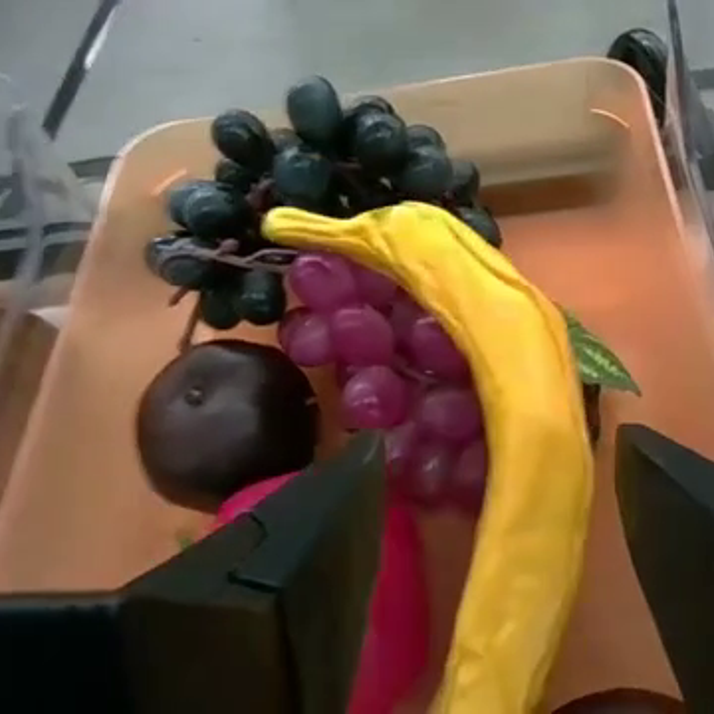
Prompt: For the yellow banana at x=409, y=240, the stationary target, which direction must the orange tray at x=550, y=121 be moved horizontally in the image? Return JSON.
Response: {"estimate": "left"}

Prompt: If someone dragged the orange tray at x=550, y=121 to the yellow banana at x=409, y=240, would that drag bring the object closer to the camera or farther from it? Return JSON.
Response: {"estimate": "closer"}

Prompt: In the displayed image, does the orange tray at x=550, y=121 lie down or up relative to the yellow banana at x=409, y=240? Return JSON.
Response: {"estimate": "up"}

